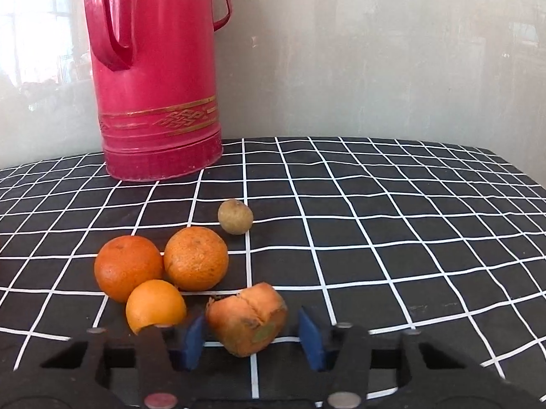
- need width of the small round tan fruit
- 1.1 inches
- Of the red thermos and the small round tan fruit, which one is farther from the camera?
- The red thermos
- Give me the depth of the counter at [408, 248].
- 8.7 inches
